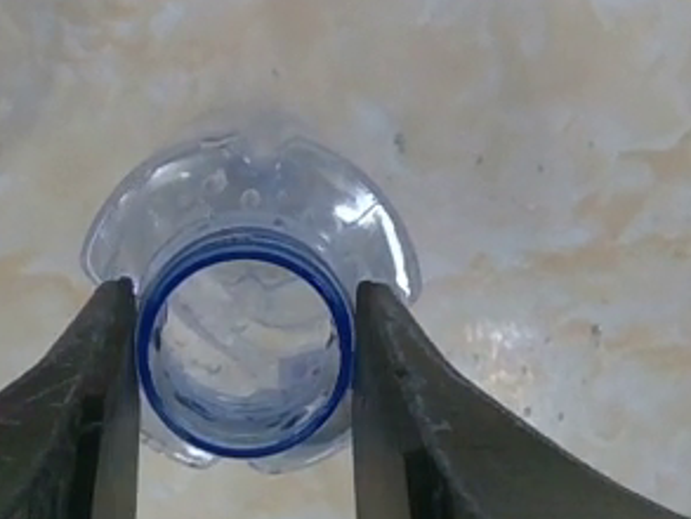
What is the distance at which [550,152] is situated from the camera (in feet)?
1.065

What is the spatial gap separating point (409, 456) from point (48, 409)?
34 mm

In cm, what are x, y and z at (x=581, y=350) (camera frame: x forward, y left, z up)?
(32.4, -7.2, -2.7)

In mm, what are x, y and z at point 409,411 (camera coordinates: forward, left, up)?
(99, -6, -14)

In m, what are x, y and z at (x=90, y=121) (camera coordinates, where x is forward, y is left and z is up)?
(0.310, 0.079, 0.043)

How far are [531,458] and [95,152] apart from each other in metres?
0.245

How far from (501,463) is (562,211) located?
246 mm

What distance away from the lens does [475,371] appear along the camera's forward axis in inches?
12.61

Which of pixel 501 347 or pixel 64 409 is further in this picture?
pixel 501 347

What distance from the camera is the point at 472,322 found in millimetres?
321

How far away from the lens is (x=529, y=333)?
1.058 ft

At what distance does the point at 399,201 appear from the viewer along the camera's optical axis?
319mm

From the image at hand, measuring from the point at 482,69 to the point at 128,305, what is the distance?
21.6 cm

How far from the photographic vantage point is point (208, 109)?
31.4cm

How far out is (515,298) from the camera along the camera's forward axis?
322 millimetres

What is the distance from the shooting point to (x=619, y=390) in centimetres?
32.5

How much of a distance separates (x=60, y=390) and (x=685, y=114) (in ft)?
0.897

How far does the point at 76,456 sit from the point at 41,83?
9.48 inches

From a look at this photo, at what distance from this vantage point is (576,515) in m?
0.074

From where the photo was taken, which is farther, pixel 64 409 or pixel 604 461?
pixel 604 461
